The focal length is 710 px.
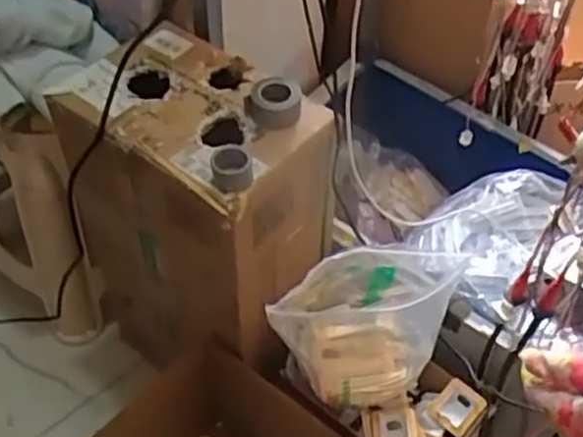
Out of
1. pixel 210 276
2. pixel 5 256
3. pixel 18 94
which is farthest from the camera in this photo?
pixel 5 256

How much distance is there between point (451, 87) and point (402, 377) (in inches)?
26.85

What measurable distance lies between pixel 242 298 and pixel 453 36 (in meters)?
0.729

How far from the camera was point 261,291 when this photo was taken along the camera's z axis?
94.4cm

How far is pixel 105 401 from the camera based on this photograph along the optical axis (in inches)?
49.46

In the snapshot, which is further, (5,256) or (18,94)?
(5,256)

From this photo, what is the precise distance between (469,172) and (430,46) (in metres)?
0.253

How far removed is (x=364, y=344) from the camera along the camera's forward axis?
97.7 cm

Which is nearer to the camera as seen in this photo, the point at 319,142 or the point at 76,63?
the point at 319,142

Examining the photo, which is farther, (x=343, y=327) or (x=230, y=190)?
(x=343, y=327)

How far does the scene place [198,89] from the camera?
919mm

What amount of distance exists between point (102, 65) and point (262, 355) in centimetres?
44.6

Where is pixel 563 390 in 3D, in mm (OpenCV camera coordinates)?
(185, 117, 459)

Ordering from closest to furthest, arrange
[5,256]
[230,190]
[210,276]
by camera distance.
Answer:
[230,190], [210,276], [5,256]

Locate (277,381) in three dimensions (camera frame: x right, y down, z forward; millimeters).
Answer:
(-18, 238, 1012)

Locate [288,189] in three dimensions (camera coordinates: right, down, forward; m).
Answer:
(-0.002, -0.035, 0.893)

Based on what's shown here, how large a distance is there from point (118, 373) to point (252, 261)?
0.563 m

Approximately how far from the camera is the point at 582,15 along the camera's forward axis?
61.72 inches

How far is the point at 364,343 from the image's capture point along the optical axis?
3.207 feet

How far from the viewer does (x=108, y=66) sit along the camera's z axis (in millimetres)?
961

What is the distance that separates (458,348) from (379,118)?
23.33 inches

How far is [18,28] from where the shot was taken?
3.319 ft

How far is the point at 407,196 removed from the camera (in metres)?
1.431
